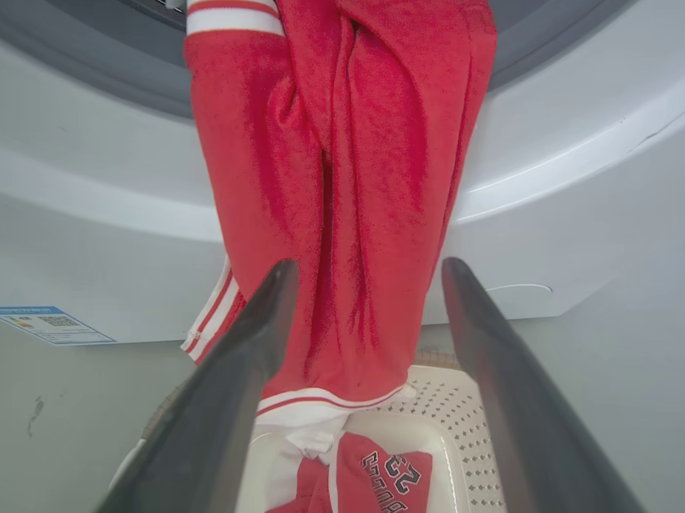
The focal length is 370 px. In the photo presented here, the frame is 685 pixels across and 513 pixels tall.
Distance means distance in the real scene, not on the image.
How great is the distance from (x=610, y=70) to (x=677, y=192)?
0.118m

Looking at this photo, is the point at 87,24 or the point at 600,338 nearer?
the point at 87,24

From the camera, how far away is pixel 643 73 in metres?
0.169

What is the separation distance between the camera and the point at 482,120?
0.197 metres

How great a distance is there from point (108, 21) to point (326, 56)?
105mm

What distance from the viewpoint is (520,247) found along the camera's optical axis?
10.93 inches

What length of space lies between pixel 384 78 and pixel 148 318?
330mm

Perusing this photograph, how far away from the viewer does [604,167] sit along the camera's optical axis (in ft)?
0.659

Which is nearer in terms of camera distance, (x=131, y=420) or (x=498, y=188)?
(x=498, y=188)

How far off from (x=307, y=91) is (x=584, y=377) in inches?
18.70

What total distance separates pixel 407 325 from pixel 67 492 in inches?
16.14

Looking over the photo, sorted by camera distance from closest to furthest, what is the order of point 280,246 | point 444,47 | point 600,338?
point 444,47
point 280,246
point 600,338

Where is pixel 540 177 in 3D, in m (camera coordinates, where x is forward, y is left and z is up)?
(0.221, -0.126, 0.050)

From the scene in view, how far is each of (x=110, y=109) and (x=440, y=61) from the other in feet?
0.540

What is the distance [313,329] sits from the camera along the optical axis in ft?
0.830

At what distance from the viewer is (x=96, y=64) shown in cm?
17.0

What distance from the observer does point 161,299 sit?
1.101ft

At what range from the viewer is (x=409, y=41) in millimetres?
156

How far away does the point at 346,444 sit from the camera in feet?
1.115

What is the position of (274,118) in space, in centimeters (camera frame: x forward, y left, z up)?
(16.8, 3.1, 6.3)

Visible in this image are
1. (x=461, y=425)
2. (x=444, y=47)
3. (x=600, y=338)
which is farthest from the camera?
(x=600, y=338)

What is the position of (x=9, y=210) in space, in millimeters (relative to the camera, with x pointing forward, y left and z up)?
(224, 195, 27)
